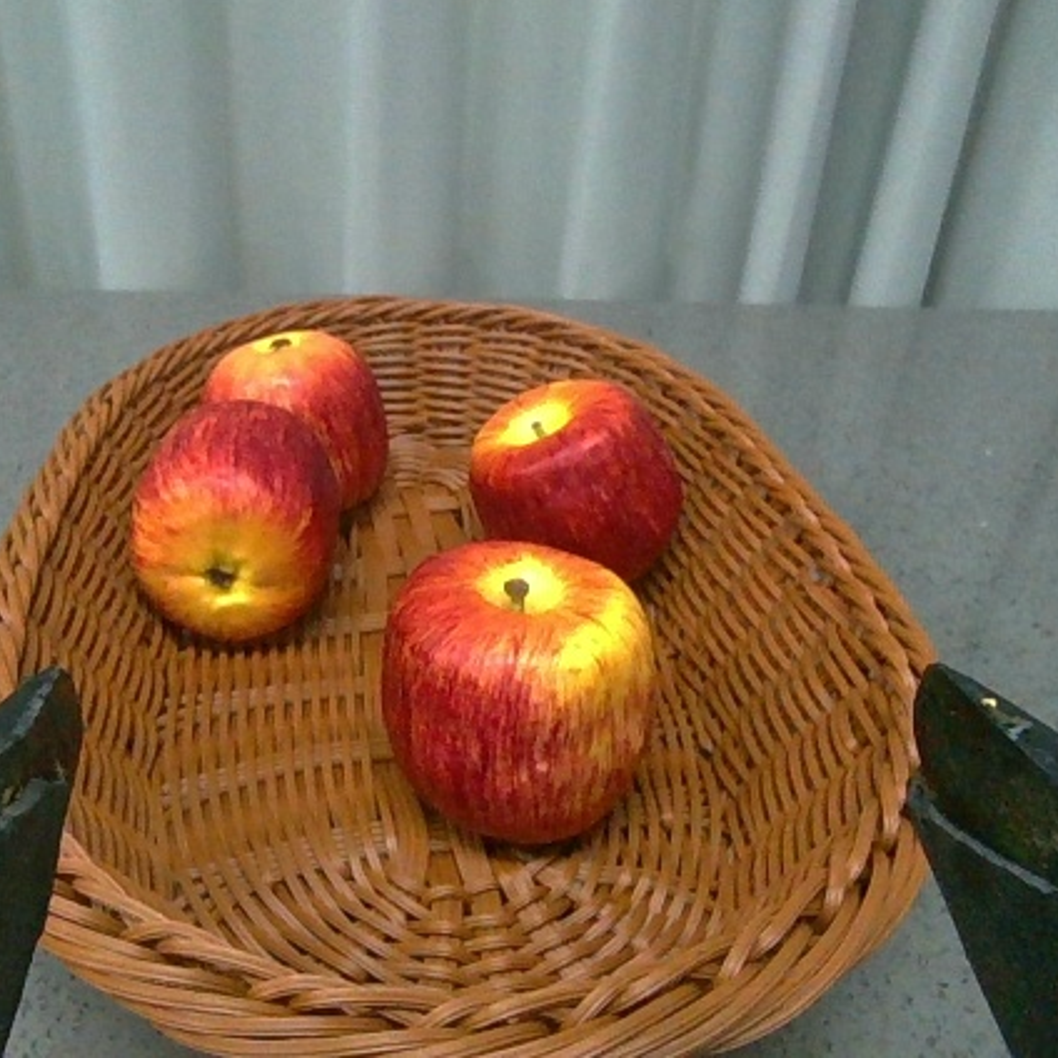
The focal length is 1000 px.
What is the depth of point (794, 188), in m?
0.620
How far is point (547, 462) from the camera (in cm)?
30.8
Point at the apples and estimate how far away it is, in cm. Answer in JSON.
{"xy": [517, 687], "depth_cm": 22.7}
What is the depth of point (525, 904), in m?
0.238
